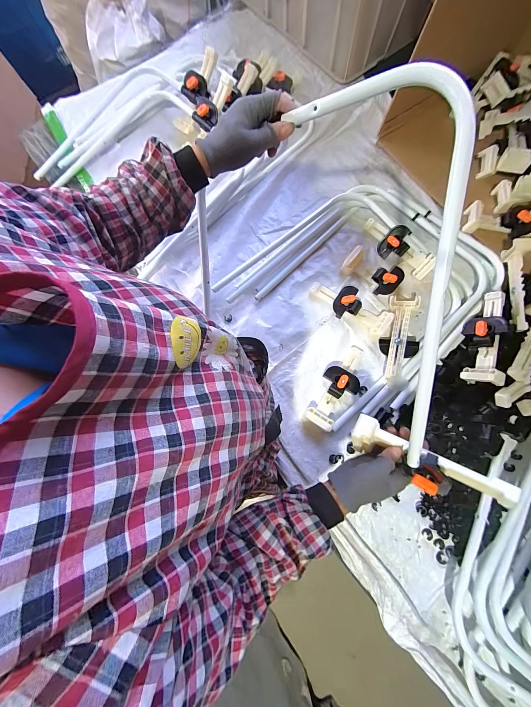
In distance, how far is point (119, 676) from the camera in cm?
12.2

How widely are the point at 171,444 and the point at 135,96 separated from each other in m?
1.038

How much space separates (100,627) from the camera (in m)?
0.120

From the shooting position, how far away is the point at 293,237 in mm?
673

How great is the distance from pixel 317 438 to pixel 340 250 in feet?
1.557

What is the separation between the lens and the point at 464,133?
0.856 feet

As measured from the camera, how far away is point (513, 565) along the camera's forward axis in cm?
50.7

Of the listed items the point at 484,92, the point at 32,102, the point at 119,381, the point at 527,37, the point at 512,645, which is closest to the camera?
the point at 119,381

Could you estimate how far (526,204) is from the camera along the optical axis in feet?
2.105

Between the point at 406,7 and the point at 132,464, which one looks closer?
the point at 132,464

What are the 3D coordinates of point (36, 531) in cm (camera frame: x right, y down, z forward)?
(-9.0, 7.0, 10.6)

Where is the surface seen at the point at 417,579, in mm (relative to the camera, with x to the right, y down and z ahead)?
(297, 442, 524)

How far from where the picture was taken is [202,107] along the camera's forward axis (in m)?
0.661

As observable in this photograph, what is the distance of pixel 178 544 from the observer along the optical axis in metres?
0.174

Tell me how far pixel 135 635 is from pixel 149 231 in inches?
15.70

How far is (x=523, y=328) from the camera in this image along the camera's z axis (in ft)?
1.886

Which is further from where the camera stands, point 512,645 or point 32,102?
point 32,102

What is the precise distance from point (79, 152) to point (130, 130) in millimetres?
159

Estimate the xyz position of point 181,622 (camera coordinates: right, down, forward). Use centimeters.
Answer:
(-5.7, 18.3, 18.3)

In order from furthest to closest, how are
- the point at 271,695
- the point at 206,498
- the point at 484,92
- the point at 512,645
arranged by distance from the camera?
the point at 271,695 > the point at 484,92 > the point at 512,645 > the point at 206,498

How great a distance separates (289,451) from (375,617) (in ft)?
3.703
